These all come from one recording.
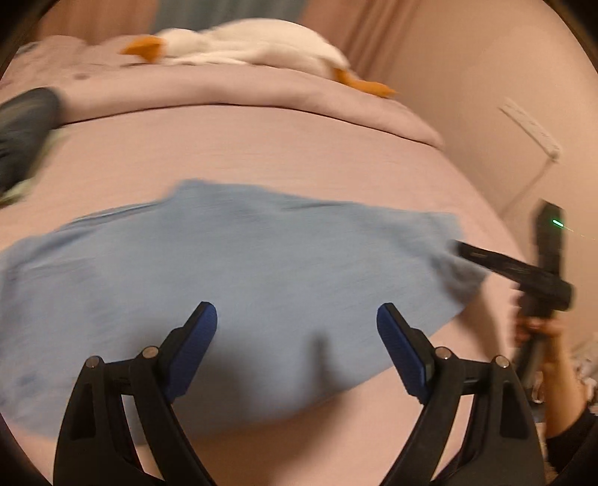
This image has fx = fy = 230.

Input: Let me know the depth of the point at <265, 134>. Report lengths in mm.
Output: 347 mm
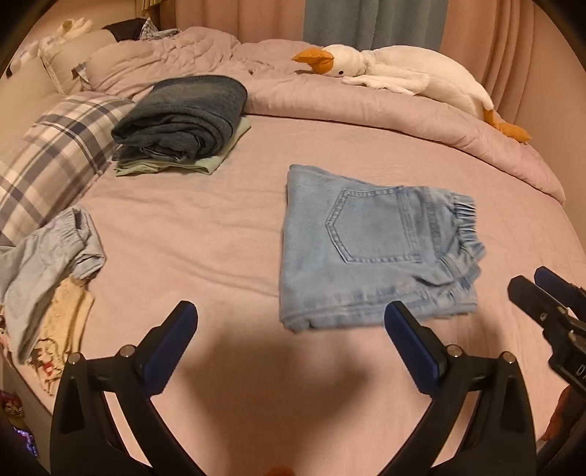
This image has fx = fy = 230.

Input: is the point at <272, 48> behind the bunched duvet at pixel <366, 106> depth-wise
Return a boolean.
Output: true
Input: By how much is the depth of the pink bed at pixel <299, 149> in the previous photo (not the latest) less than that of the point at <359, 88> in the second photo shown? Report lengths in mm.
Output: 69 mm
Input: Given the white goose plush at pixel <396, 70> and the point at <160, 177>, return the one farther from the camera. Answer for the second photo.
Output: the white goose plush at pixel <396, 70>
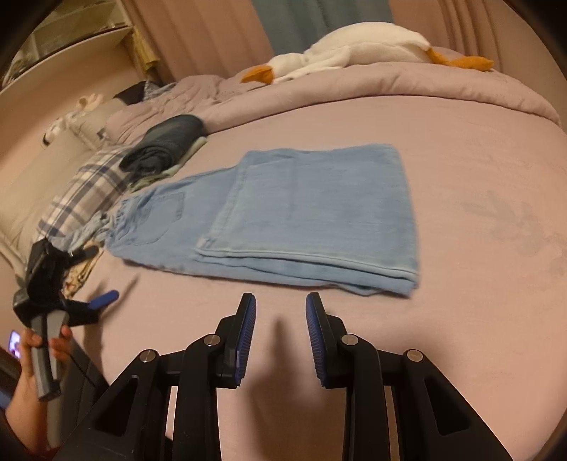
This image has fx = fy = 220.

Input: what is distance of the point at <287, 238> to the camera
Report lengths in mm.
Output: 209 mm
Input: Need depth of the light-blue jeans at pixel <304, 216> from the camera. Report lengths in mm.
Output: 221 mm
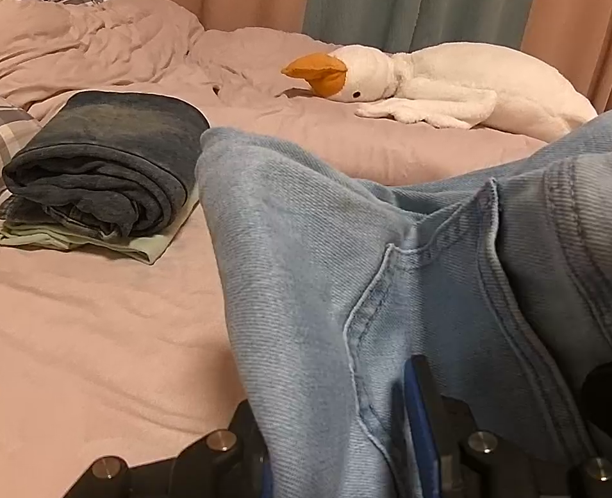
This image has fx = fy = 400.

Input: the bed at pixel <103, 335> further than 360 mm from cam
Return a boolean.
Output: false
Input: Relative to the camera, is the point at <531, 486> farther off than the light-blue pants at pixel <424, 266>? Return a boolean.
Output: false
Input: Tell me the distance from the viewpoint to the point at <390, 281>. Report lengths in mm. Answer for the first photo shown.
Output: 224 mm
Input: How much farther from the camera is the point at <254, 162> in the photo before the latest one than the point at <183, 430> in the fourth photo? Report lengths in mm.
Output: 89 mm
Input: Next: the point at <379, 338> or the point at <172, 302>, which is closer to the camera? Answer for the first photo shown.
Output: the point at <172, 302>
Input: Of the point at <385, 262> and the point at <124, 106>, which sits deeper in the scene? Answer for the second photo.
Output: the point at <124, 106>
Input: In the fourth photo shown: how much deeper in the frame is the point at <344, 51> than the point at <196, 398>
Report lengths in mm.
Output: 449 mm
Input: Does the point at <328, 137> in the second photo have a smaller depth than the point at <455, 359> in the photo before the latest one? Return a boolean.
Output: false
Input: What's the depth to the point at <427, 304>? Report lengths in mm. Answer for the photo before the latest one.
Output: 128 mm
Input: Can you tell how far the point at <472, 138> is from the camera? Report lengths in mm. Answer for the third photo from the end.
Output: 377 mm
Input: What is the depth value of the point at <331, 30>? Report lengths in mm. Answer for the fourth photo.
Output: 1077 mm
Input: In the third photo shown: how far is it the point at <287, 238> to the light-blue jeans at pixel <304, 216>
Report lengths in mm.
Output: 30 mm
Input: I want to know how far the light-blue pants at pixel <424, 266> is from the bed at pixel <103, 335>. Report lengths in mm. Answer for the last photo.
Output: 260 mm
